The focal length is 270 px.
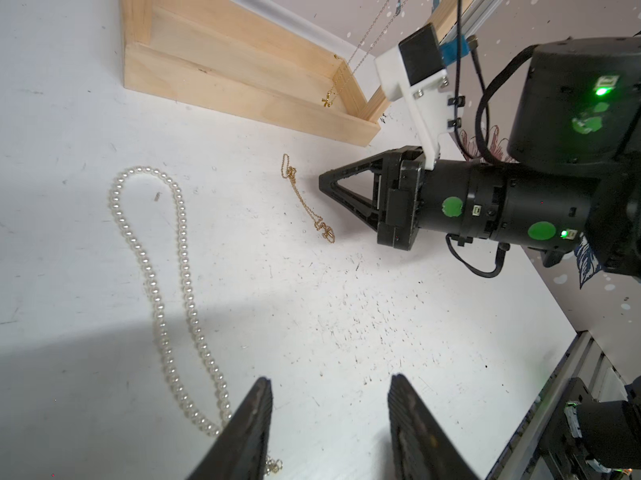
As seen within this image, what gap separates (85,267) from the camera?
166 millimetres

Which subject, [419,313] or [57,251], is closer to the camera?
[57,251]

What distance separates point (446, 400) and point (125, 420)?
0.262m

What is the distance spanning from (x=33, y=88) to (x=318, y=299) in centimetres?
25.7

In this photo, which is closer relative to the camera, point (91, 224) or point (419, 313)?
point (91, 224)

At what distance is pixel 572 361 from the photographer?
449mm

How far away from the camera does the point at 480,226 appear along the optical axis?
0.652ft

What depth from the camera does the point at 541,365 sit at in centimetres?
39.1

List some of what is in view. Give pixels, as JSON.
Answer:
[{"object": "white pearl necklace", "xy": [180, 269]}]

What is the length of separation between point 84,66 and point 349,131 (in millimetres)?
279

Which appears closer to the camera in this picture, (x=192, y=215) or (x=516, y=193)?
(x=516, y=193)

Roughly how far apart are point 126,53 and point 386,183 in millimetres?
229

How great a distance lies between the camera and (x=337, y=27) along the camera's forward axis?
1.982ft

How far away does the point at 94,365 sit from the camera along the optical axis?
14.8cm

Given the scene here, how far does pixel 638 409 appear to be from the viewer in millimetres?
295

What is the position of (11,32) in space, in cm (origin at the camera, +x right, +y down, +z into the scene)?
(-23.4, -14.8, 20.9)

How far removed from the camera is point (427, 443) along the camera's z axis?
6.6cm

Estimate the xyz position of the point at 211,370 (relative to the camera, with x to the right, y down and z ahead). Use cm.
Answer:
(-6.8, 7.7, 17.4)
